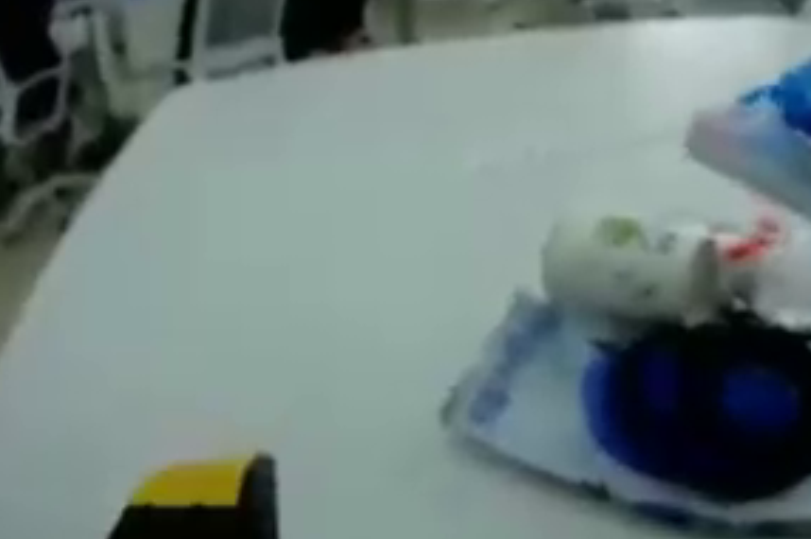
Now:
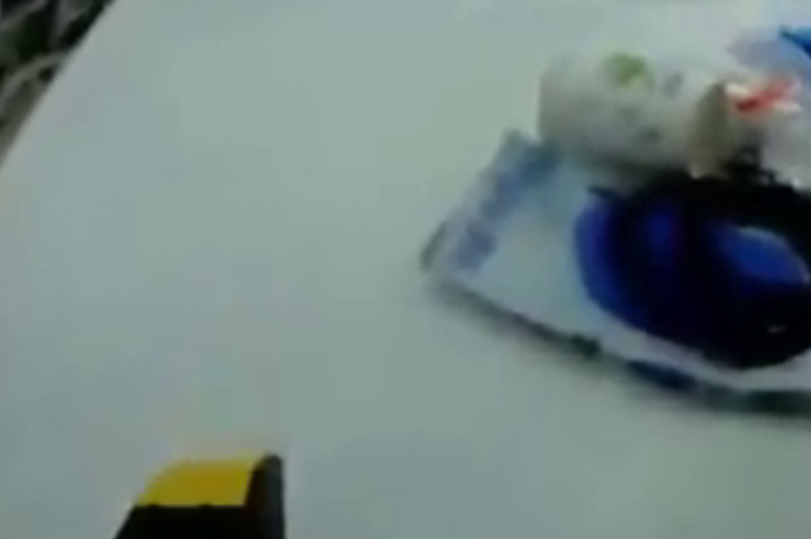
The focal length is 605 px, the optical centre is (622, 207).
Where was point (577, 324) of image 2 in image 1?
[585, 472]
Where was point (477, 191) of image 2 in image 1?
[491, 350]
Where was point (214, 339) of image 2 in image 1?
hidden
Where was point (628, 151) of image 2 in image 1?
[626, 308]
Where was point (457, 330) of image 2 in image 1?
[476, 480]
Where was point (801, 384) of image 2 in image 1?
[796, 513]
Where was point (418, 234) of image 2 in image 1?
[436, 391]
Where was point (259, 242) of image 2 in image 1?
[287, 396]
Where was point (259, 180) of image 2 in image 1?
[283, 335]
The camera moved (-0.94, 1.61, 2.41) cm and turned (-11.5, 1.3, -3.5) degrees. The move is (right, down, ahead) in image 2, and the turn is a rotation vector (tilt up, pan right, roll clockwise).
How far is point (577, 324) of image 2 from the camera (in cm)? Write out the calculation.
Match in image 1: (585, 472)
Lens distortion: too large to triangulate
Depth ~ 24.2 cm
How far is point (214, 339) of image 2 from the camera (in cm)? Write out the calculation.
Match in image 1: hidden, so can't triangulate
Depth ~ 21.9 cm
